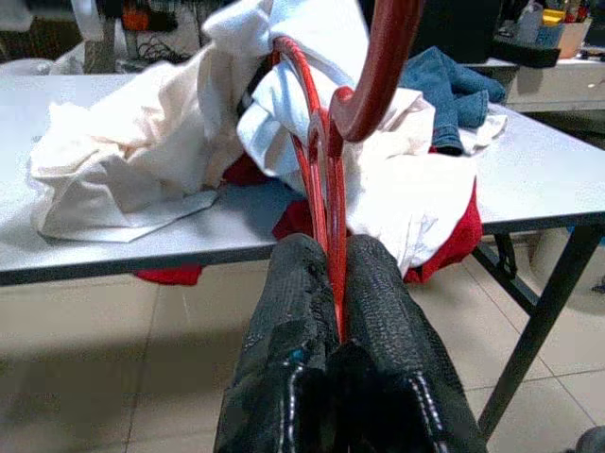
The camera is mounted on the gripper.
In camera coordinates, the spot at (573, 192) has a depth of 42.9 centimeters.
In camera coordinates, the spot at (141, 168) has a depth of 34.7 centimeters.
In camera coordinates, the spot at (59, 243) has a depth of 31.0 centimeters.
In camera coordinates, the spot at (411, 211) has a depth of 31.2 centimeters.
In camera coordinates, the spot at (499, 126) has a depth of 58.3 centimeters.
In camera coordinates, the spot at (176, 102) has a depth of 35.1 centimeters.
